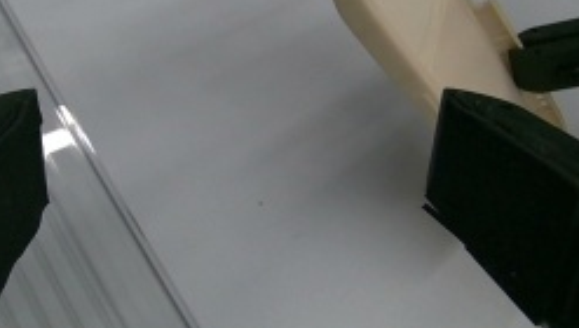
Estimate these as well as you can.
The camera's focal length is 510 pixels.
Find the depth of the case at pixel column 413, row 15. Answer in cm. Close to 19.6 centimeters.
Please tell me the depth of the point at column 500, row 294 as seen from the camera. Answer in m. 0.284 meters.
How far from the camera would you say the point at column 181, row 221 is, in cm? Depth: 22.4 centimeters.
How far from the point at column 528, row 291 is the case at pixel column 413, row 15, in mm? They're about 133 millimeters apart.
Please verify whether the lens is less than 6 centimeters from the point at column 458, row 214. no
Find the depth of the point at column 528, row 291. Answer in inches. Roughly 3.4 inches from the viewpoint.
